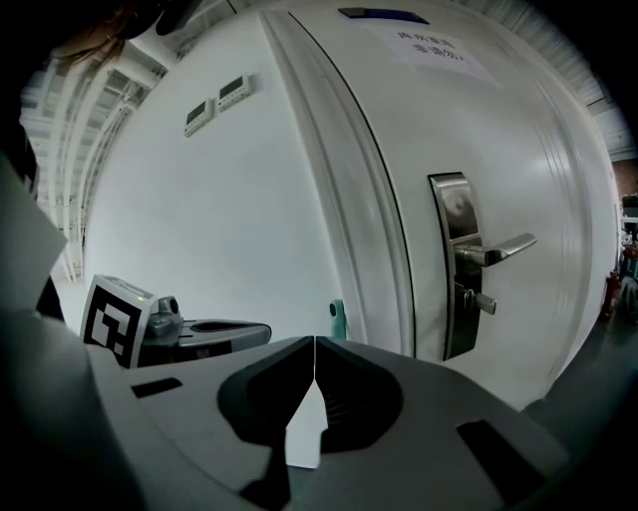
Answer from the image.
> Of point [446, 181] and point [443, 345], which is a longer way from the camera? Answer in JSON.
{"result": "point [443, 345]"}
> What depth does the camera see point [216, 299] at? (in inches) Answer in JSON.
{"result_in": 10.6}
> What's nearer the camera in this picture, point [277, 183] or point [225, 300]? Answer in JSON.
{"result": "point [277, 183]"}
> Based on this photo, what's the distance between point [443, 345] and point [225, 297]? (in inches) Answer in JSON.
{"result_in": 16.7}
> From where this photo was taken, how far away is point [374, 289]? (in inches) Answer in JSON.
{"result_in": 8.0}
> Under 6 inches from the camera, point [225, 297]? Answer in JSON.
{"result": false}
